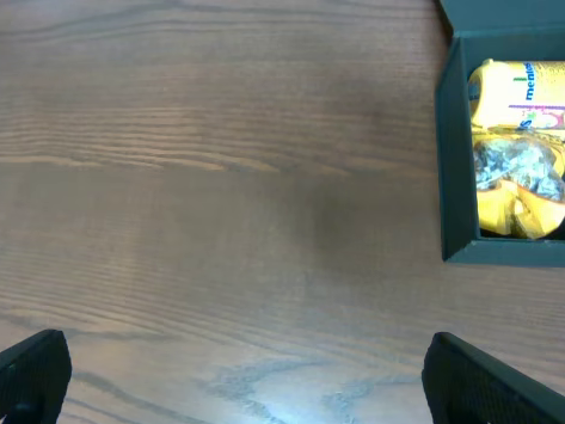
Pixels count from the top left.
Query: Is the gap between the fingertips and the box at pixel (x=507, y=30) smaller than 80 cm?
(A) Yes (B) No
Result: (A) Yes
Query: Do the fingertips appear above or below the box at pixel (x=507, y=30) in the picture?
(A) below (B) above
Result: (A) below
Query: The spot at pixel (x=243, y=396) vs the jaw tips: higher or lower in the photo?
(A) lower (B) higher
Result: (A) lower
